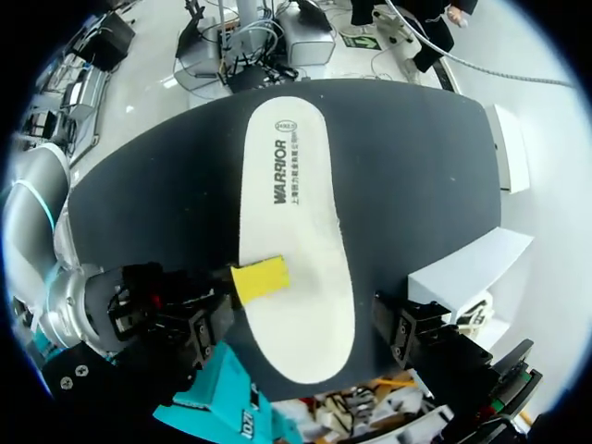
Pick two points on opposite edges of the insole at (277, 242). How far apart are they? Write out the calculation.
Physical span ≈ 7.2 cm
Opposite edges: (240, 248), (340, 233)
Span in pixels = √((340 − 240)² + (248 − 233)²) = 101 px
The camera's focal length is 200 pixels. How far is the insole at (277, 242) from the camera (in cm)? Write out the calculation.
Distance from the camera = focal length × physical span ÷ span in pixels = 200 × 7.2 ÷ 101 = 14.3 cm
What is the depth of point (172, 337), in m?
0.05
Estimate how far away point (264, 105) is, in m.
0.14
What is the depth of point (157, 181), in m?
0.25
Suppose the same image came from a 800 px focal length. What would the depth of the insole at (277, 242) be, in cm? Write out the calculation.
Distance from the camera = focal length × physical span ÷ span in pixels = 800 × 7.2 ÷ 101 = 57.0 cm
